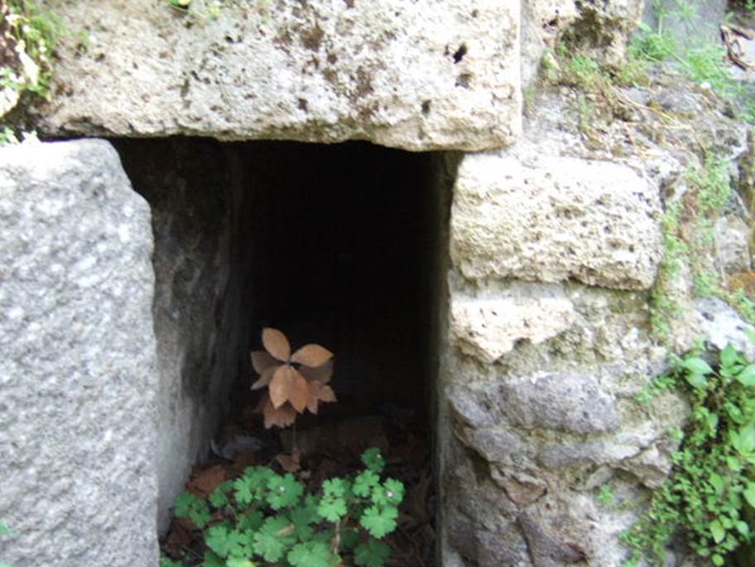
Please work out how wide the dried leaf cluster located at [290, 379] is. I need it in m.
0.071
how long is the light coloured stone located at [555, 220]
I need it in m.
0.155
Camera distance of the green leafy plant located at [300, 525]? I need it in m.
1.172
